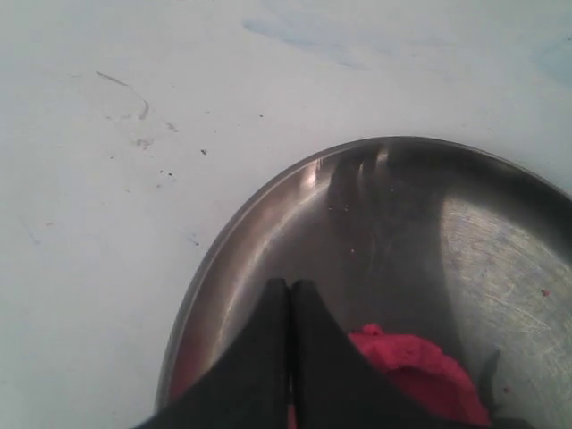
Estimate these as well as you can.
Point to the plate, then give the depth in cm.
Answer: 375,206, 21.0cm
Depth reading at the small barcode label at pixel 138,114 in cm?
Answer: I can't answer that: there isn't a small barcode label in the photo.
